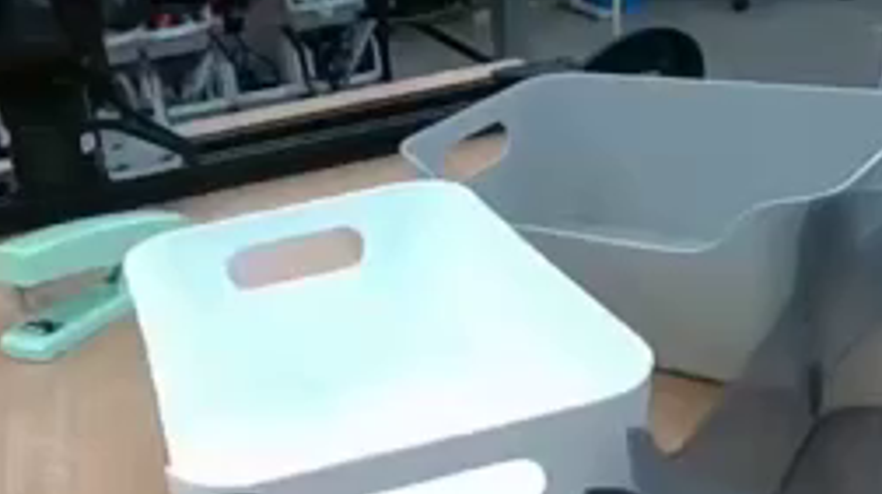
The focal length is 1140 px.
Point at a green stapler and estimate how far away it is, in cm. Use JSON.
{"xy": [50, 264], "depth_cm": 55.5}
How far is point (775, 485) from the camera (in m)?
0.376
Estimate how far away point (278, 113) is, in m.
0.837
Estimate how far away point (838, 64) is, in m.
3.046
